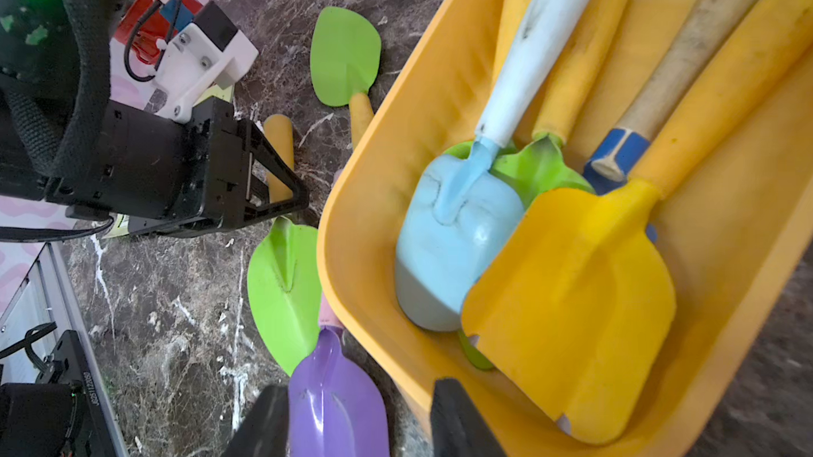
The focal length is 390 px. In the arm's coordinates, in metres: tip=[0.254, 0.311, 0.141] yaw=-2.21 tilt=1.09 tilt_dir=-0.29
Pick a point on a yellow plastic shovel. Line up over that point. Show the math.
Yellow plastic shovel: at (575, 313)
Going straight down, the gripper lands at: (498, 417)
Error right in the picture ≈ 0.047 m
Error up in the picture ≈ 0.034 m
Picture right, in the arm's axes = (cos(yaw), sin(yaw)) = (cos(-2.21), sin(-2.21)) = (-0.597, -0.803)
Picture up, in the arm's axes = (-sin(yaw), cos(yaw)) = (0.803, -0.597)
Move = error right · picture right + error up · picture up = 0.047 · (-0.597, -0.803) + 0.034 · (0.803, -0.597) = (-0.001, -0.058) m
New position = tip + move = (0.254, 0.311) + (-0.001, -0.058) = (0.253, 0.253) m
Distance to move = √((-0.001)² + (-0.058)²) = 0.058 m
Lined up already (within 0.02 m)? 0.058 ≥ 0.02, so no
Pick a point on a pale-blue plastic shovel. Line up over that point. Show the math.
Pale-blue plastic shovel: at (455, 247)
Going straight down, the gripper lands at: (498, 417)
Error right in the picture ≈ 0.001 m
Error up in the picture ≈ 0.071 m
Picture right, in the arm's axes = (cos(yaw), sin(yaw)) = (cos(-2.21), sin(-2.21)) = (-0.597, -0.803)
Picture up, in the arm's axes = (-sin(yaw), cos(yaw)) = (0.803, -0.597)
Move = error right · picture right + error up · picture up = 0.001 · (-0.597, -0.803) + 0.071 · (0.803, -0.597) = (0.056, -0.043) m
New position = tip + move = (0.254, 0.311) + (0.056, -0.043) = (0.310, 0.268) m
Distance to move = √(0.056² + (-0.043)²) = 0.071 m
Lined up already (within 0.02 m)? 0.071 ≥ 0.02, so no
